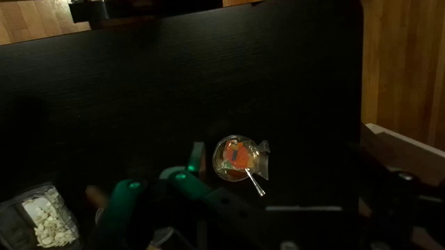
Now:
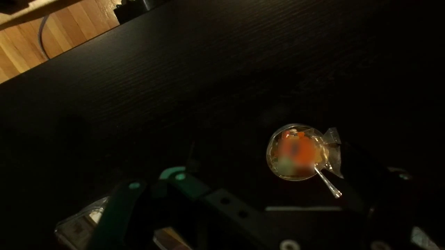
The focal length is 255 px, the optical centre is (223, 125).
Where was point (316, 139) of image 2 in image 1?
[251, 149]
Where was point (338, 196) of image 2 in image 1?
[261, 194]
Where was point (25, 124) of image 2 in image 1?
out of view
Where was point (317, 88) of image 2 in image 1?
[256, 111]
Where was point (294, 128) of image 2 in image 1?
[235, 139]
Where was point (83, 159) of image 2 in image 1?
[32, 144]
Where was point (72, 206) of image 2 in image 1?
[4, 193]
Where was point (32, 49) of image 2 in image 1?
out of view
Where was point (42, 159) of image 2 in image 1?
out of view
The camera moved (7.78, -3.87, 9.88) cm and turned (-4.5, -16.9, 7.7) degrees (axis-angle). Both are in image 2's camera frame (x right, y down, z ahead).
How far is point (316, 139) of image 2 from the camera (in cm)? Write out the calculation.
Same point in image 1: (251, 149)
Lens distortion: small
Without the rotation = (251, 149) rotated by (4.5, 16.9, -7.7) degrees = (334, 120)
Parallax in y = 120 - 139 = -19 px
Pixels from centre = 120 - 125 = -5 px
Depth = (focal length × move down - pixels from centre × move ahead) / parallax = (255 × (-3.87) - (-5) × 9.88) / (-19) = (-986.85 - (-49.4)) / (-19) = -937.45 / (-19) = 49.3 cm
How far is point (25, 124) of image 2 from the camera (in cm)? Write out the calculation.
Same point in image 1: out of view, so can't triangulate
Estimated depth ≈ 54.2 cm
